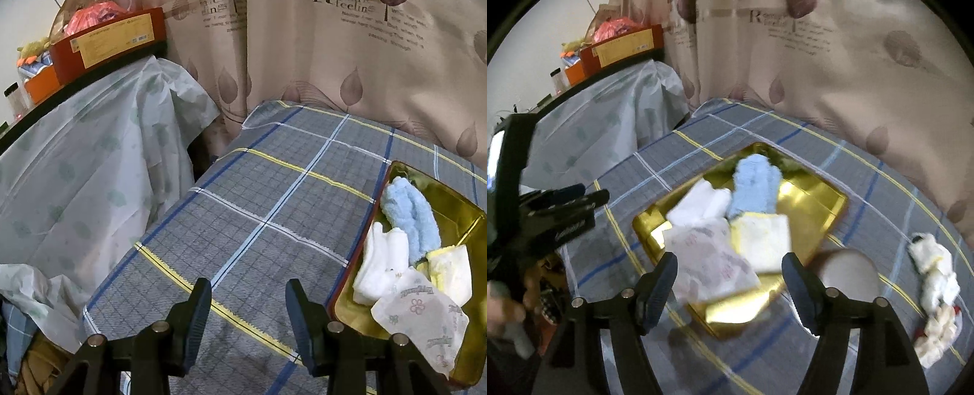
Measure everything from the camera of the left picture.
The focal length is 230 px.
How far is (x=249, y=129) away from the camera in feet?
1.477

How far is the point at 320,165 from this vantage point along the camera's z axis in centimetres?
32.4

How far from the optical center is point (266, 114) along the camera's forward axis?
47.0 cm

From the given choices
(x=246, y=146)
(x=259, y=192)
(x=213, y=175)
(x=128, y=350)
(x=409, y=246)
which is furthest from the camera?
(x=246, y=146)

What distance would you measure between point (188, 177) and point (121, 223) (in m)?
0.301

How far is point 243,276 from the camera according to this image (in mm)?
210

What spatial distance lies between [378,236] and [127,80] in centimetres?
67.1

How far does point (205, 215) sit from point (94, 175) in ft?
1.511

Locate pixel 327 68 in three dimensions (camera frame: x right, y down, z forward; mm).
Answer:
(180, -290, 410)

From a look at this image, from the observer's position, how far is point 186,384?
133mm

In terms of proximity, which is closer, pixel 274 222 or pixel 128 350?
pixel 128 350

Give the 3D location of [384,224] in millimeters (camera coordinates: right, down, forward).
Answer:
(170, 29, 231)

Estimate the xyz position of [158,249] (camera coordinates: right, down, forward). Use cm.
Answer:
(-9.8, 5.8, 24.0)

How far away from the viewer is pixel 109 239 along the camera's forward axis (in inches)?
23.13

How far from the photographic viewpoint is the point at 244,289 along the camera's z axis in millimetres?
199

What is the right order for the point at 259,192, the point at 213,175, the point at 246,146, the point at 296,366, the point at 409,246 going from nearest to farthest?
the point at 296,366 < the point at 409,246 < the point at 259,192 < the point at 213,175 < the point at 246,146

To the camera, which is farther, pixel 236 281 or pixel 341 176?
pixel 341 176

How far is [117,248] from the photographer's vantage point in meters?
0.592

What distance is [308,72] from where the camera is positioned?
0.445 meters

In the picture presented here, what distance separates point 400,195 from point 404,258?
0.085 metres

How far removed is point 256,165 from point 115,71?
499 mm

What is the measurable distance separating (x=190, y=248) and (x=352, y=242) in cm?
18.2

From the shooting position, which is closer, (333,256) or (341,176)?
(333,256)
